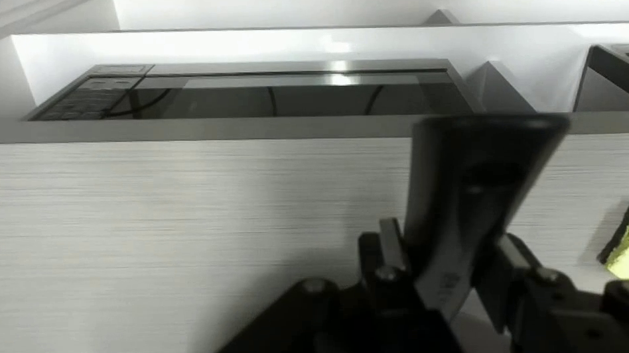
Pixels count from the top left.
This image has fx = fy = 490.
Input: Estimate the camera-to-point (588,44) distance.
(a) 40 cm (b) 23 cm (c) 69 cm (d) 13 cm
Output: (c)
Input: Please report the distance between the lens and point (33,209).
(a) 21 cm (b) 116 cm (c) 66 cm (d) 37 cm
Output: (d)
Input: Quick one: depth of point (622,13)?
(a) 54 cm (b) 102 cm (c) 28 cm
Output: (b)
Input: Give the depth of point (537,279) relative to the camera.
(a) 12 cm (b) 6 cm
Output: (a)
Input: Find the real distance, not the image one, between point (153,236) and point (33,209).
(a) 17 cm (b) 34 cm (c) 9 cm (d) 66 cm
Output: (c)
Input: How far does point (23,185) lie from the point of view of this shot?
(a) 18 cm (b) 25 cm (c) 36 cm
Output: (c)
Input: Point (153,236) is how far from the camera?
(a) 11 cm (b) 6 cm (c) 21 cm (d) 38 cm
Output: (d)
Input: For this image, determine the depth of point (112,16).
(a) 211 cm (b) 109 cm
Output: (b)
